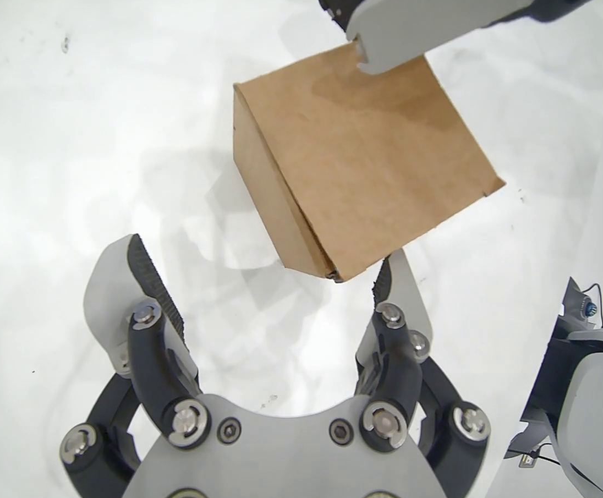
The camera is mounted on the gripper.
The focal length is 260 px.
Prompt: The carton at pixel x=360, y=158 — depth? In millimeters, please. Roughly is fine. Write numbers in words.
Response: One hundred three millimetres

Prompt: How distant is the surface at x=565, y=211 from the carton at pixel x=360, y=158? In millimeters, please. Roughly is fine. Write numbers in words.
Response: Two hundred seventy-eight millimetres

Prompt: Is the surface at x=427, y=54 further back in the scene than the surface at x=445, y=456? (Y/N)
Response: Y

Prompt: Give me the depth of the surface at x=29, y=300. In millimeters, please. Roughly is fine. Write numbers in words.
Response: One hundred thirty-eight millimetres

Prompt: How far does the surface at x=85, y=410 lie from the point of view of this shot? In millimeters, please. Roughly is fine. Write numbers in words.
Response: One hundred forty-six millimetres

